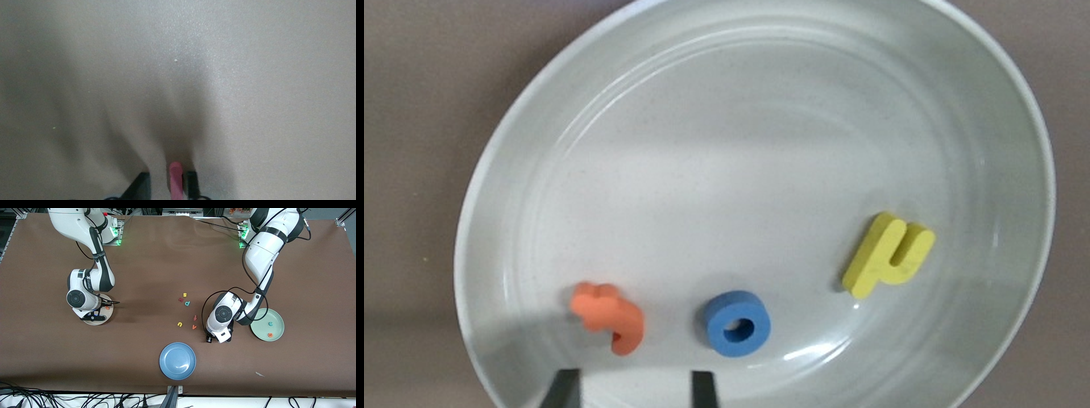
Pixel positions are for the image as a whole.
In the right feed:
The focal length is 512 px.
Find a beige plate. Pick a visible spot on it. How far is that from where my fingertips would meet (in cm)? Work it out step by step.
Where the fingertips would meet: at (638, 402), depth ≈ 16.4 cm
Beige plate: at (682, 123), depth ≈ 16.4 cm
Ahead = object depth - fingertip depth = 16.4 - 16.4 = 0.0 cm
Right of the fingertips ≈ 1.4 cm
Down from the fingertips ≈ -9.0 cm
Distance = sqrt(ahead^2 + right^2 + down^2) = sqrt(0.0^2 + 1.4^2 + (-9.0)^2) = 9.1 cm
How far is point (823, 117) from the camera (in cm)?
16.9
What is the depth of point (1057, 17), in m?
0.170
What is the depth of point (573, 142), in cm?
15.9
